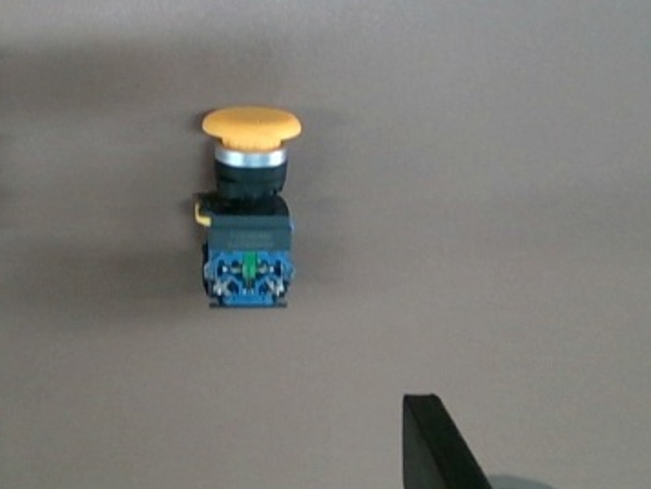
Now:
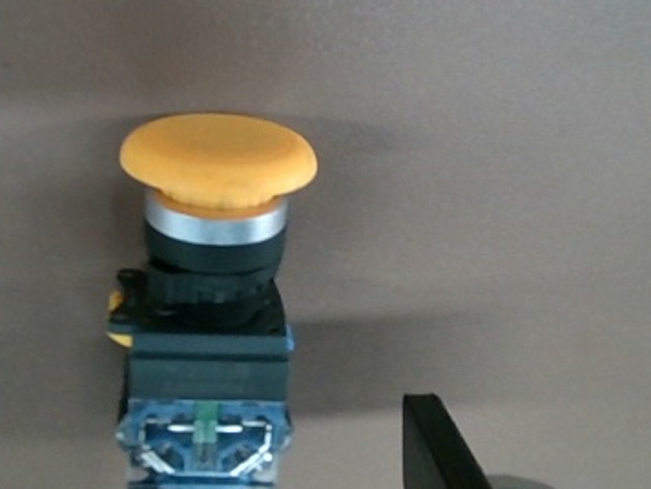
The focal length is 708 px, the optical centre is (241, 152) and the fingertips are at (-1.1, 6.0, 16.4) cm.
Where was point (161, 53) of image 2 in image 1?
[218, 75]
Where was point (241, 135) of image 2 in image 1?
[262, 113]
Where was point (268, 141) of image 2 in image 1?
[277, 115]
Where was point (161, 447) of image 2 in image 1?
[226, 280]
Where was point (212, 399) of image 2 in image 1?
[253, 251]
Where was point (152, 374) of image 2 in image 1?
[221, 238]
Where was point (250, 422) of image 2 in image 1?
[273, 264]
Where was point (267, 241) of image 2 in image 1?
[277, 166]
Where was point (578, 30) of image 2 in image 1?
[471, 57]
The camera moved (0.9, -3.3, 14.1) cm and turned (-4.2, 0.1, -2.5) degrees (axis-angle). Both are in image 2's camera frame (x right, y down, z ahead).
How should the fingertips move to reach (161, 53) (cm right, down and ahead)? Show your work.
Same point in image 1: (218, 75)
Lens distortion: small
With the camera's turn undone = (218, 75) rotated by (4.2, -0.1, 2.5) degrees = (221, 21)
Parallax in x = 221 - 161 = 60 px
Pixels from centre = 221 - 241 = -20 px
Depth = (focal length * move right - pixels from centre * move ahead) / parallax = (708 * 0.9 - (-20) * 14.1) / 60 = (637.2 - (-282)) / 60 = 919.2 / 60 = 15.3 cm
Right of the camera = (x - centre x) * depth / focal length = (161 - 241) * 15.3 / 708 = -1.7 cm
Down from the camera = (y - centre y) * depth / focal length = (53 - 152) * 15.3 / 708 = -2.1 cm
From the fingertips = (right, down, depth) - fingertips = (-1.7, -2.1, 15.3) - (-1.1, 6.0, 16.4) = (-0.6, -8.1, -1.1) cm
Is that point where the fingertips would close? no
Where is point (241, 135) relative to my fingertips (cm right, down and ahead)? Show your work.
Same point in image 1: (262, 113)
Lens distortion: small
With the camera's turn undone = (262, 113) rotated by (4.2, -0.1, 2.5) degrees = (264, 62)
Parallax in y = 62 - 135 = -73 px
Pixels from centre = 62 - 152 = -90 px
Depth = (focal length * move down - pixels from centre * move ahead) / parallax = (708 * (-3.3) - (-90) * 14.1) / (-73) = (-2336.4 - (-1269)) / (-73) = -1067.4 / (-73) = 14.6 cm
Right of the camera = (x - centre x) * depth / focal length = (241 - 241) * 14.6 / 708 = 0.0 cm
Down from the camera = (y - centre y) * depth / focal length = (135 - 152) * 14.6 / 708 = -0.4 cm
From the fingertips = (right, down, depth) - fingertips = (0.0, -0.4, 14.6) - (-1.1, 6.0, 16.4) = (1.1, -6.4, -1.8) cm
Is that point where the fingertips would close? no
